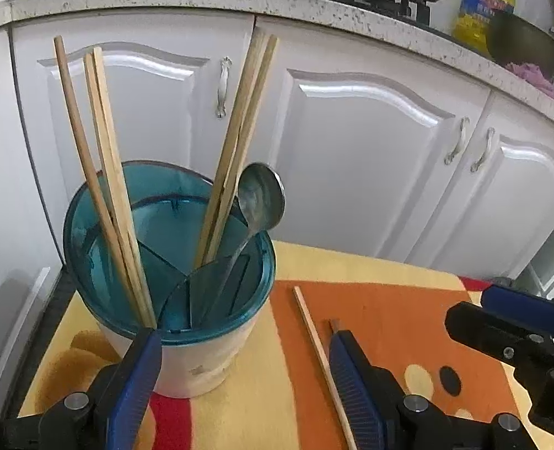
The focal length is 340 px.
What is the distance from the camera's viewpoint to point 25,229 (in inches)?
23.75

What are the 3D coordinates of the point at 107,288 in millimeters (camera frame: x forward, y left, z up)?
(196, 109, -40)

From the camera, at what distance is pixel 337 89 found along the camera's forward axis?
0.537m

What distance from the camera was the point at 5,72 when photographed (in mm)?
431

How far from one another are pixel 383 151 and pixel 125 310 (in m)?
0.542

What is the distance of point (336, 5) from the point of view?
16.62 inches

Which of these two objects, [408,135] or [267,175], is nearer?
[267,175]

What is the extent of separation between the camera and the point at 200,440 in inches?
8.15

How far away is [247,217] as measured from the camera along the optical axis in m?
0.217

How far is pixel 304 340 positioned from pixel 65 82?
0.274 m

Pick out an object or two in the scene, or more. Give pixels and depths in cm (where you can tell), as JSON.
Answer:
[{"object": "loose chopstick", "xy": [335, 395]}, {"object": "metal spoon", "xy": [263, 199], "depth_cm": 20.4}, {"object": "white flowered holder", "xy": [194, 364], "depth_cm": 17.3}]

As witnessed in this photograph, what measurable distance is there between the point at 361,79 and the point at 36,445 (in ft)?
1.942

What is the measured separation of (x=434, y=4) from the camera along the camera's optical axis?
818 mm

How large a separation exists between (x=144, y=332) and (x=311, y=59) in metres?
0.510

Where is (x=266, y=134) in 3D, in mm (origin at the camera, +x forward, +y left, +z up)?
(592, 17, 161)

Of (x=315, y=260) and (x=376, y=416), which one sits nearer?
(x=376, y=416)

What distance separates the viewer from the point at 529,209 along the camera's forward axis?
69.3 centimetres
